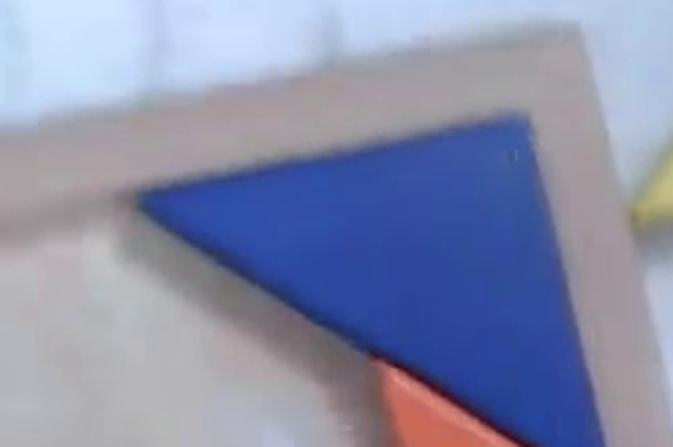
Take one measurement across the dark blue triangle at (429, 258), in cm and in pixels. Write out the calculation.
Physical size ≈ 3.1 cm
Endpoints: (372, 355), (516, 114)
Size in the image = √((516 − 372)² + (355 − 114)²) = 281 px
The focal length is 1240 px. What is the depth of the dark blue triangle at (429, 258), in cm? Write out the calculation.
Distance from the camera = focal length × physical size ÷ size in the image = 1240 × 3.1 ÷ 281 = 13.7 cm
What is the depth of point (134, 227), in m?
0.138
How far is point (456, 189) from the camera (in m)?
0.136
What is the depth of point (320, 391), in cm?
14.2
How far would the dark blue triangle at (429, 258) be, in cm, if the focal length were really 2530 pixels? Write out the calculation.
Distance from the camera = focal length × physical size ÷ size in the image = 2530 × 3.1 ÷ 281 = 27.9 cm
